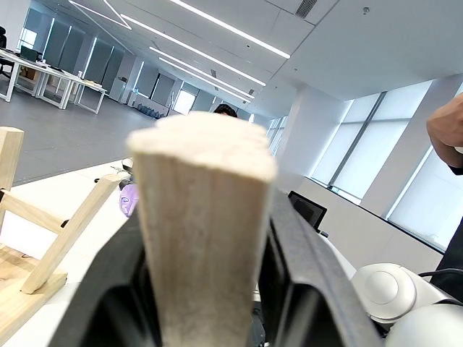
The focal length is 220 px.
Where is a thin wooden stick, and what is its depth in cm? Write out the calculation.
Pixel: (44, 270)
Opposite edges: (63, 228), (77, 238)
Apparent size = √((77 - 63)² + (238 - 228)²) = 17 px
Real size ≈ 2.3 cm
Distance from the camera = focal length · real size / apparent size = 220 · 2.3 / 17 = 29.8 cm
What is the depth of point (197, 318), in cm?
6.2
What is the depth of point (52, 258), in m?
0.311
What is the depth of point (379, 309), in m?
0.273
